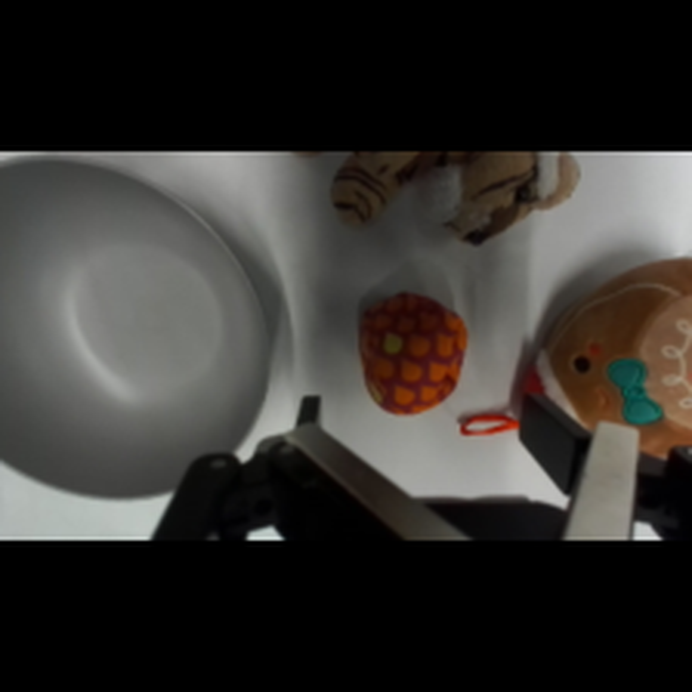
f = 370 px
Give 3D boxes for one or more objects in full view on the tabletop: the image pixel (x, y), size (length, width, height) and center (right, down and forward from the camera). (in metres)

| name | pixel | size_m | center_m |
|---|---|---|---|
| orange patterned beanbag | [415, 350] | [0.061, 0.054, 0.057] | [0.037, 0.001, 0.220] |

